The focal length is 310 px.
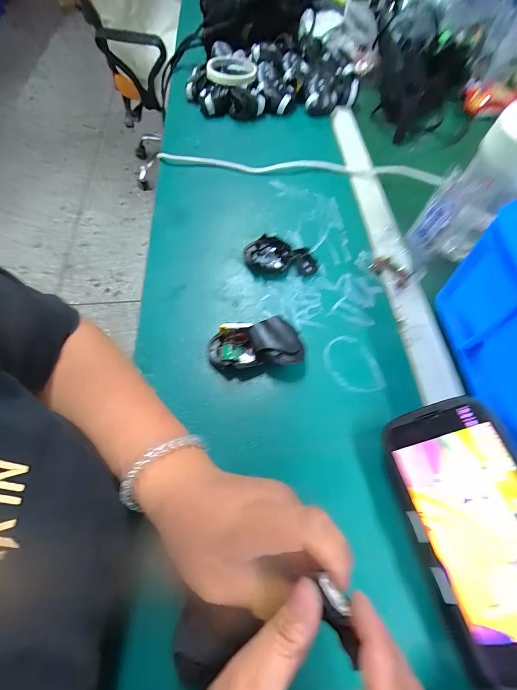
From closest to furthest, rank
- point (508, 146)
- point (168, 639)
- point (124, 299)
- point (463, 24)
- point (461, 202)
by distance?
point (168, 639), point (508, 146), point (461, 202), point (463, 24), point (124, 299)

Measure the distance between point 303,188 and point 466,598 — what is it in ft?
1.625

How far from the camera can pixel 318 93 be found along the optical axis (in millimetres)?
570

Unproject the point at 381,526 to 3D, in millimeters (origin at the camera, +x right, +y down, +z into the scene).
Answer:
(103, 151, 256)

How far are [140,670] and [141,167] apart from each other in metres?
1.872

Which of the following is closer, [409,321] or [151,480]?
[151,480]

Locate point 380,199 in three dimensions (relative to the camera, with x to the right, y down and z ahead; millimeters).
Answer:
(192, -229, 482)

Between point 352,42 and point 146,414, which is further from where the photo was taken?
point 352,42

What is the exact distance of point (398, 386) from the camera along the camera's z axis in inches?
12.40

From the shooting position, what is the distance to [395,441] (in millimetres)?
261

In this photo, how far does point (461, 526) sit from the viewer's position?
0.734 ft

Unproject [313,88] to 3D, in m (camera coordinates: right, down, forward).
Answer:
(0.101, -0.470, 0.562)

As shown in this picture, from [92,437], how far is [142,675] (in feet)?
0.515

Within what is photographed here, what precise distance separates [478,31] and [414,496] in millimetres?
907

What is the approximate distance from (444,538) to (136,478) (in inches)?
8.98

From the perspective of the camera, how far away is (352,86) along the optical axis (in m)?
0.582

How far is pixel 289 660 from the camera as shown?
0.142 metres

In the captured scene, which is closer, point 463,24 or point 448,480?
point 448,480

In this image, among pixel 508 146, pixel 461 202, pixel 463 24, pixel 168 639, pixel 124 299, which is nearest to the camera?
pixel 168 639

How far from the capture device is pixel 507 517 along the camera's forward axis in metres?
0.212

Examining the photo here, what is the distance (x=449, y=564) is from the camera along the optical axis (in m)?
0.221

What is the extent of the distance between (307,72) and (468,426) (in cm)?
69.2

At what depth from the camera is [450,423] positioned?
24.4 centimetres
